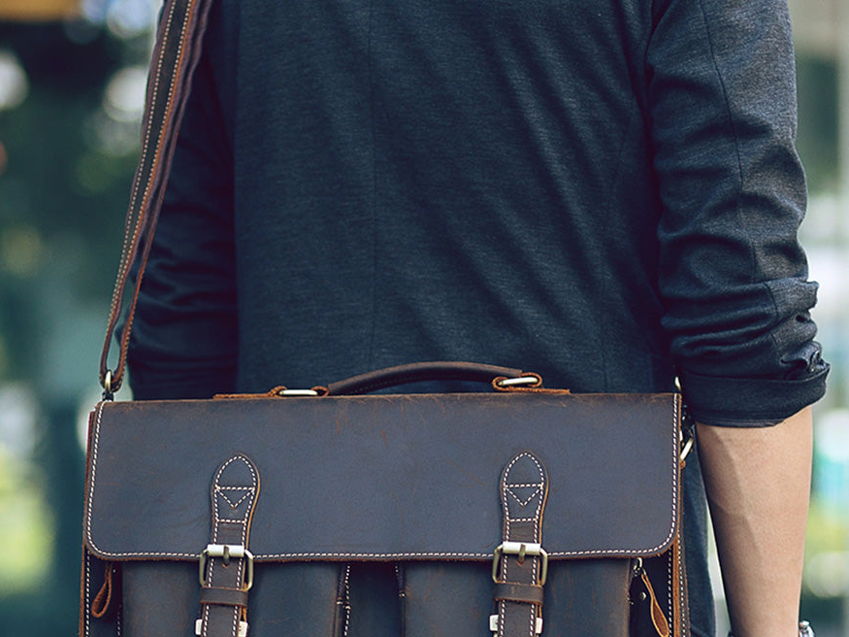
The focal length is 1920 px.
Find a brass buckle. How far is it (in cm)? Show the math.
Location: (520, 557)
Edge pixels: (492, 554), (548, 560)
Span in pixels = sqrt((548 - 492)^2 + (560 - 554)^2) = 56 px
True span: about 3.6 cm
Distance from the camera = focal length * true span / span in pixels = 1920 * 3.6 / 56 = 123.4 cm
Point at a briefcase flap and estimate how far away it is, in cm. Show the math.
Location: (385, 475)
Edge pixels: (89, 480), (676, 470)
Span in pixels = sqrt((676 - 89)^2 + (480 - 470)^2) = 587 px
True span: about 38.8 cm
Distance from the camera = focal length * true span / span in pixels = 1920 * 38.8 / 587 = 126.9 cm
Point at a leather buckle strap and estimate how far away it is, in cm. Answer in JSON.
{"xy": [224, 597], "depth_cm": 124.8}
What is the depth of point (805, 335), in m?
1.27
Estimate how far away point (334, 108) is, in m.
1.36
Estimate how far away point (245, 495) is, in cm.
127.5
